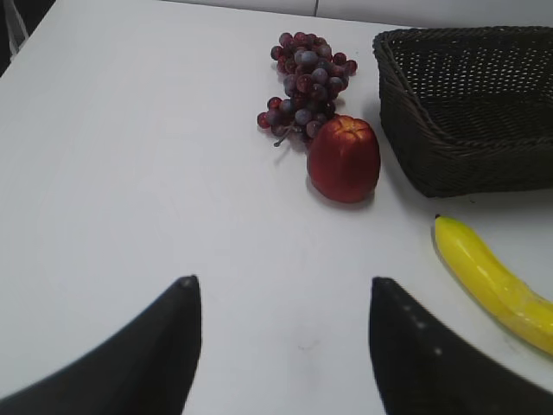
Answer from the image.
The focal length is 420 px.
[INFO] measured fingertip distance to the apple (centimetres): 29.6
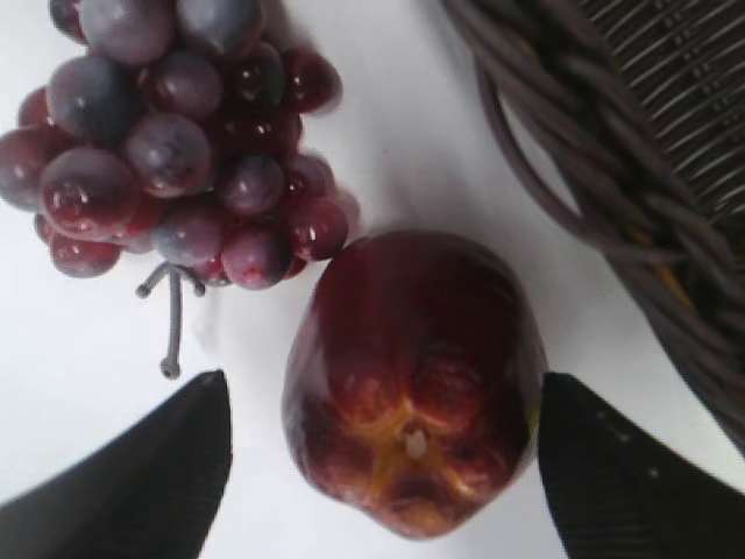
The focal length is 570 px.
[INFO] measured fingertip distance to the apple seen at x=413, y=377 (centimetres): 1.7
